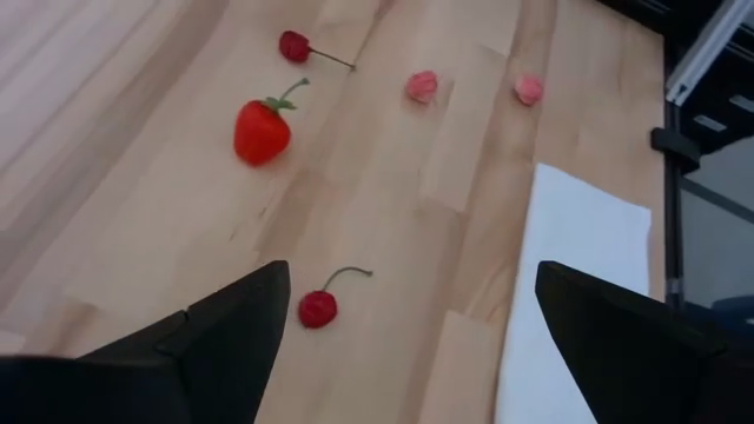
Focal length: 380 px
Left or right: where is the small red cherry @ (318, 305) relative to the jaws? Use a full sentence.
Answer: With respect to the fingers, the small red cherry @ (318, 305) is located on the left.
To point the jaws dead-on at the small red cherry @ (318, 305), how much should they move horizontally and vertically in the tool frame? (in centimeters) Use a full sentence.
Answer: In the end effector's frame, pointing the fingers straight at the small red cherry @ (318, 305) calls for a shift of 5.0 cm to the left and 8.3 cm down.
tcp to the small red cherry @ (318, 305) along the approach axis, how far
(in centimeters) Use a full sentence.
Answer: To be level with the small red cherry @ (318, 305), the gripper must still advance 11.4 cm.
